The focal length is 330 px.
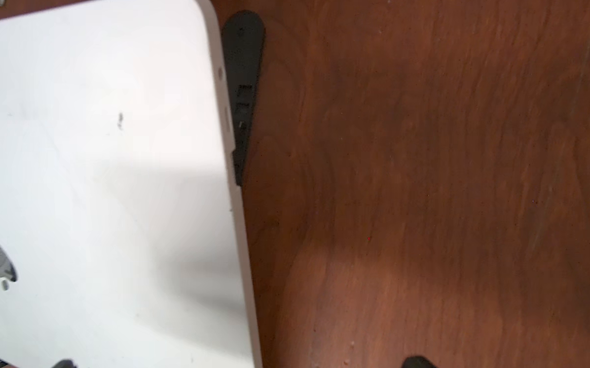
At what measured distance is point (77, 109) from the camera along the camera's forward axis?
0.329 ft

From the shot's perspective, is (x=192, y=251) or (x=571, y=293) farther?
(x=571, y=293)

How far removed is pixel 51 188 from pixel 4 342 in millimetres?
157

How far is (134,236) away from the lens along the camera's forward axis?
11.6 cm

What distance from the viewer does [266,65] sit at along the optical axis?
0.216 meters

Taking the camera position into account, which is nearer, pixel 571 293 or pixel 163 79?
pixel 163 79

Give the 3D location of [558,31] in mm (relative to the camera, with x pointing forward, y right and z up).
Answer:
(177, 120, 66)

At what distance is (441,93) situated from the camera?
7.33 inches

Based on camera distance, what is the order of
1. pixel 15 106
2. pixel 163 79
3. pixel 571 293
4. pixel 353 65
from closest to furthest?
pixel 163 79, pixel 15 106, pixel 571 293, pixel 353 65

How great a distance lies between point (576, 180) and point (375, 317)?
4.15 inches

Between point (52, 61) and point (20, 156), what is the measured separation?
0.157ft

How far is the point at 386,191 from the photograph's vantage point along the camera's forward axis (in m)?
0.187

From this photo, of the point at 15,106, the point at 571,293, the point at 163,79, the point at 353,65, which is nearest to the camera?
the point at 163,79

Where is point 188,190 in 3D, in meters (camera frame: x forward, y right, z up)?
(0.100, -0.034, -0.002)

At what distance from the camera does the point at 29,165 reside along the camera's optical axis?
0.119 m

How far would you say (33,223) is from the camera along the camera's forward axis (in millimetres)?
132

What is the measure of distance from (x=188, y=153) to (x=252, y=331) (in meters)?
0.066

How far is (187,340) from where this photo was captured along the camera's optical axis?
0.130 metres

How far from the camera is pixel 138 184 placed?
105mm

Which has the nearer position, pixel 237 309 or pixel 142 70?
pixel 142 70

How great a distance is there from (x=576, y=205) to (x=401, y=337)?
94 millimetres

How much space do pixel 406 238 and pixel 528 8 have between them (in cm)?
11.9

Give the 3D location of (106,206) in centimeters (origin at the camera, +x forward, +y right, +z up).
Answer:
(11.4, -7.0, -0.8)
